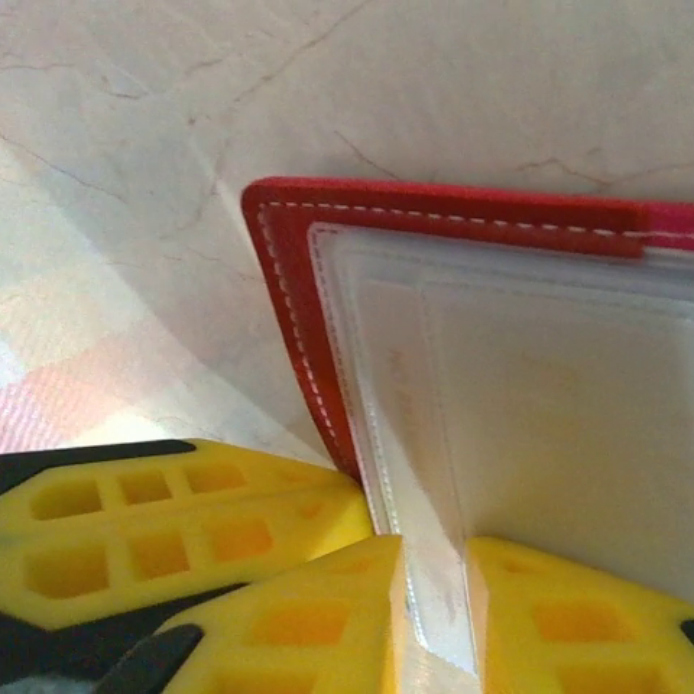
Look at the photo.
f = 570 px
<question>Could you estimate how far the card holder @ (662, 411) is from the camera?</question>
<answer>The card holder @ (662, 411) appears at a camera distance of 6.2 centimetres.</answer>
<question>So is the card holder @ (662, 411) left of the fingers, or right of them?</question>
<answer>To center on the card holder @ (662, 411), the arm must translate right.</answer>
<question>How much up-down offset separates the card holder @ (662, 411) from the TCP's approach line in the tool frame?</question>
<answer>Aligning the fingers with the card holder @ (662, 411), as seen in the wrist camera, takes a vertical move of 3.9 centimetres up.</answer>
